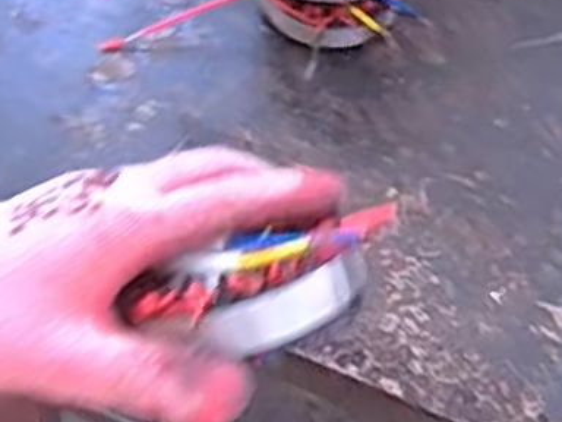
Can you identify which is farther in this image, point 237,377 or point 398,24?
point 398,24

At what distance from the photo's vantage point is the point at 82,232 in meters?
0.30

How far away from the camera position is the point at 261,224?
315 millimetres

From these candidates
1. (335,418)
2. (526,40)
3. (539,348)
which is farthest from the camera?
(335,418)

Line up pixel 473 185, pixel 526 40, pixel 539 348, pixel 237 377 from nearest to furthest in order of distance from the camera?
1. pixel 237 377
2. pixel 539 348
3. pixel 473 185
4. pixel 526 40

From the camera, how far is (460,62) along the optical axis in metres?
0.55

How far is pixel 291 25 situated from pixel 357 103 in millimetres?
61

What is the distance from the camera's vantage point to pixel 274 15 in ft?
1.78

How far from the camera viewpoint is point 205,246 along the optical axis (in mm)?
311

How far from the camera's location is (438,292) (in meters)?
0.47

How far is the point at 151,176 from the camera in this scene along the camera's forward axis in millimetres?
320

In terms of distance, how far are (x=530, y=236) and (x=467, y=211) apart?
0.04 m

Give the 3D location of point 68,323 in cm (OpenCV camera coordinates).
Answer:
(-6.7, 3.5, 28.9)

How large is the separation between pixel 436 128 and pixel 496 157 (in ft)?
0.13

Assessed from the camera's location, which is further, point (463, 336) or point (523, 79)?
point (523, 79)

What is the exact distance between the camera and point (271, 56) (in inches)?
21.63

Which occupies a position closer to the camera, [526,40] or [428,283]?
[428,283]

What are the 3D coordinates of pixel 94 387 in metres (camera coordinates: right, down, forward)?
(-0.057, 0.054, 0.281)

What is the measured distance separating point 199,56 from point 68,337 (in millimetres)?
294

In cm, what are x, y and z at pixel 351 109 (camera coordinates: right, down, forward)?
(4.3, -6.1, 53.4)

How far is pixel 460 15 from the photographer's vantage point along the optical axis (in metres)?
0.57

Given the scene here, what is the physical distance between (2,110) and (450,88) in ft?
0.86

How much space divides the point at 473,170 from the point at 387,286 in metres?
0.09
